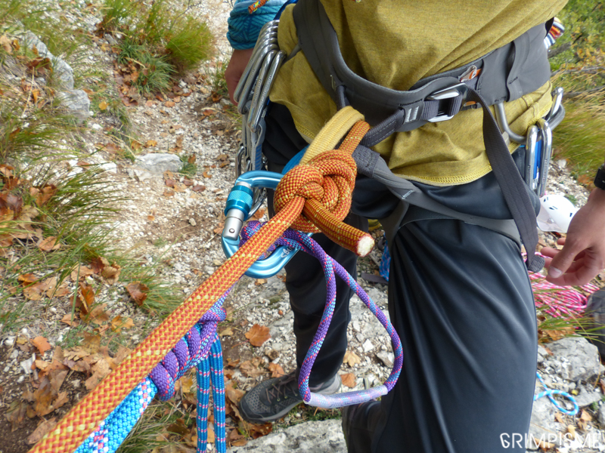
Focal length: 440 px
what is distance between point x=320, y=49 and the black approach shoe at pixel x=278, y=397
[a] 413 mm
[b] 260 mm
[c] 653 mm
[d] 164 mm
c
Using depth, how far is the blue locking carabiner at pixel x=243, y=214 from the silver carabiner at pixel x=265, y=92?
[a] 201 mm
[b] 305 mm
a
Which is farther away in this picture, point x=458, y=97 or the silver carabiner at pixel x=265, y=92?
[a] point x=458, y=97
[b] the silver carabiner at pixel x=265, y=92
b
how far point x=235, y=215 from point x=458, y=97
[a] 251 mm
[b] 364 mm
a
What is the range offset of point x=320, y=49 behind the blue locking carabiner at pixel x=243, y=214?
[a] 43 mm
[b] 80 mm
b
Is it the case that the black approach shoe at pixel x=278, y=397 is closer to the camera than point x=309, y=117?
[a] Yes
[b] No
b
